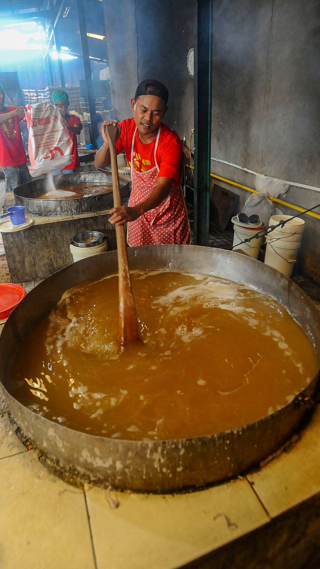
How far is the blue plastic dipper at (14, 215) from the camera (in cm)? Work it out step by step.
Edge pixels: (16, 205), (16, 225)
Real span ≈ 24.4 cm
Apparent span = 225 - 205 = 20 px
Focal length ≈ 330 px
Distance from the camera = focal length · real span / apparent span = 330 · 24.4 / 20 = 402.6 cm
